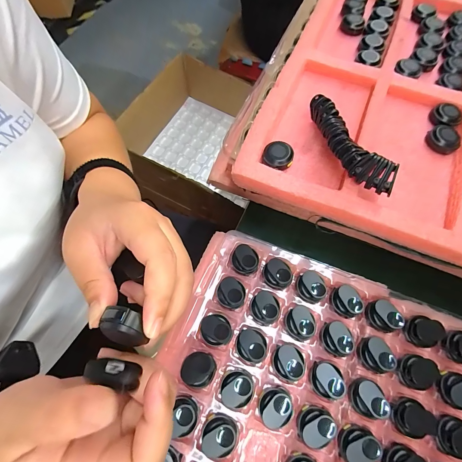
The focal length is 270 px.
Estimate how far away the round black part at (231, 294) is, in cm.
26.7
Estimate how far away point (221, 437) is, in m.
0.21
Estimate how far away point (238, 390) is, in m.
0.23
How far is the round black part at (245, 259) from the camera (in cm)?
28.2
